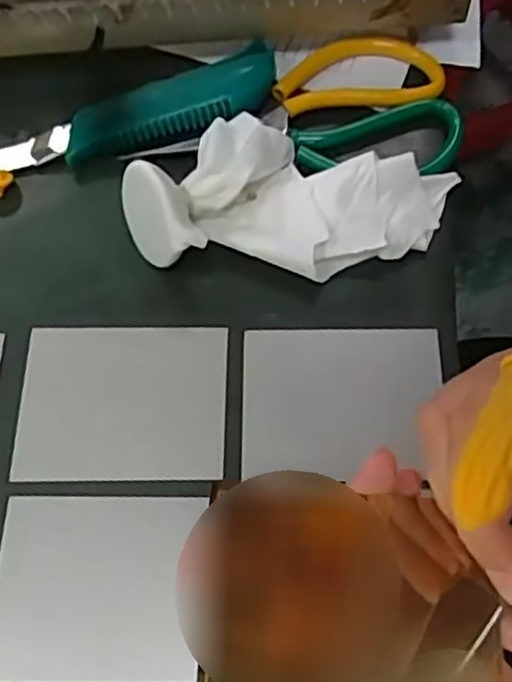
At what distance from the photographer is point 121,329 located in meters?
0.377

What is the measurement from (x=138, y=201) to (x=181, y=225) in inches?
1.40

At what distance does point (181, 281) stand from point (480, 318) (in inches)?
35.50

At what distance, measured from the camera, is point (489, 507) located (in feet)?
0.579

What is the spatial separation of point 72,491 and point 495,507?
222 mm

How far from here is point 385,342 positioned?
1.224 feet

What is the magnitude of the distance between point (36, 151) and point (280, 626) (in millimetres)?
308

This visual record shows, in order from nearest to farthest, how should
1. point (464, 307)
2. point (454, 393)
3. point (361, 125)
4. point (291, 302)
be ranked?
point (454, 393) → point (291, 302) → point (361, 125) → point (464, 307)

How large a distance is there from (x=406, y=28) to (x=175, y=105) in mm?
146

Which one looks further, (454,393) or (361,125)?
(361,125)

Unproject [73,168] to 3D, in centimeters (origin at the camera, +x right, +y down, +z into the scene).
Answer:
(-10.1, -9.6, 41.4)

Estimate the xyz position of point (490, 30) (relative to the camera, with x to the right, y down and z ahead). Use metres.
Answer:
(0.440, -0.579, 1.329)

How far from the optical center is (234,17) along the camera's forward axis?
1.374 feet

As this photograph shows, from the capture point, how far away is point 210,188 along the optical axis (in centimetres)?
37.2

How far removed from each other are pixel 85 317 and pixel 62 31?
0.541ft

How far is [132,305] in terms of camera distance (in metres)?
0.380

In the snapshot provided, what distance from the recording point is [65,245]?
399mm

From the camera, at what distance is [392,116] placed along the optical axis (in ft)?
1.378

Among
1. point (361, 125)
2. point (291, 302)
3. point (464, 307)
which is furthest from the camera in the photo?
point (464, 307)

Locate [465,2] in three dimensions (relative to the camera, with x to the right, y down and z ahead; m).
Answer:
(0.122, -0.196, 0.414)

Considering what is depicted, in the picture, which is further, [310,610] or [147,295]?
[147,295]

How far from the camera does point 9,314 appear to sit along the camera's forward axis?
0.381 meters

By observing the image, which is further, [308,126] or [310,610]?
[308,126]
